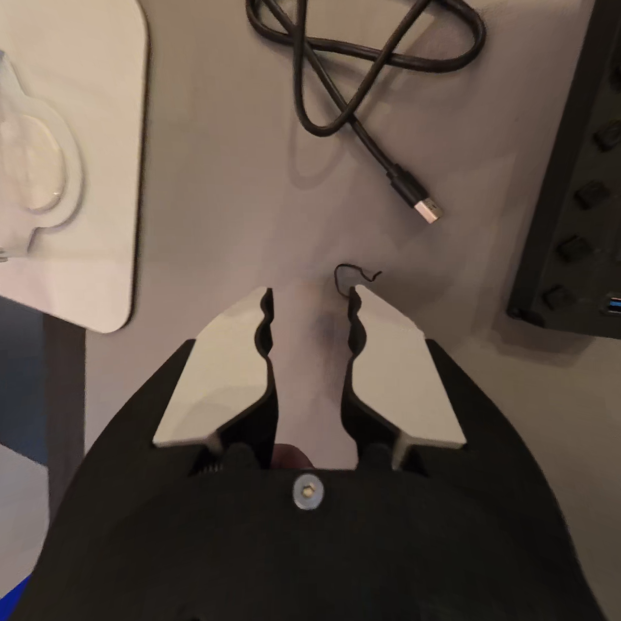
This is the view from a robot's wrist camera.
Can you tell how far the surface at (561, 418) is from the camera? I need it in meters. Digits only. 0.148
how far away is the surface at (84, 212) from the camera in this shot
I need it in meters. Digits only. 0.191
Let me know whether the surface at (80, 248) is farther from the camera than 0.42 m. nope
